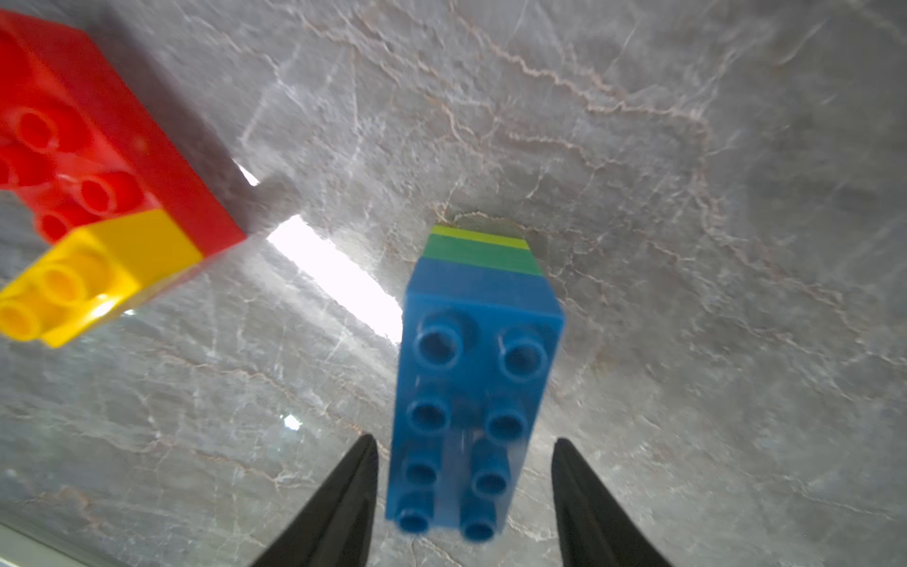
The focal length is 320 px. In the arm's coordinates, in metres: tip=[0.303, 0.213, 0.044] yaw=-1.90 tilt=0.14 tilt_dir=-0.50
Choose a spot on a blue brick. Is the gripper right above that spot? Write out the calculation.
Blue brick: pixel (483, 317)
Going straight down, the gripper lands at: (461, 457)
Offset right in the picture: about 0.004 m
Offset up in the picture: about 0.051 m
Picture right, in the arm's axes = (cos(yaw), sin(yaw)) = (cos(-1.90), sin(-1.90)) = (-0.323, -0.946)
Picture up, in the arm's axes = (-sin(yaw), cos(yaw)) = (0.946, -0.323)
Move = offset right * picture right + offset up * picture up = 0.004 * (-0.323, -0.946) + 0.051 * (0.946, -0.323) = (0.047, -0.020) m
Target = tip + move = (0.303, 0.213) + (0.047, -0.020) = (0.350, 0.193) m
Length of the move = sqrt(0.047^2 + (-0.020)^2) = 0.051 m
Lined up (within 0.02 m)? 0.051 >= 0.02, so no
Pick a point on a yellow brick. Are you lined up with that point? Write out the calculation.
Yellow brick: pixel (115, 261)
Going straight down, the gripper lands at: (461, 457)
Offset right in the picture: about -0.079 m
Offset up in the picture: about 0.058 m
Picture right, in the arm's axes = (cos(yaw), sin(yaw)) = (cos(-1.90), sin(-1.90)) = (-0.323, -0.946)
Picture up, in the arm's axes = (-sin(yaw), cos(yaw)) = (0.946, -0.323)
Move = offset right * picture right + offset up * picture up = -0.079 * (-0.323, -0.946) + 0.058 * (0.946, -0.323) = (0.080, 0.056) m
Target = tip + move = (0.303, 0.213) + (0.080, 0.056) = (0.383, 0.269) m
Length of the move = sqrt(0.080^2 + 0.056^2) = 0.098 m
Lined up (within 0.02 m)? 0.098 >= 0.02, so no
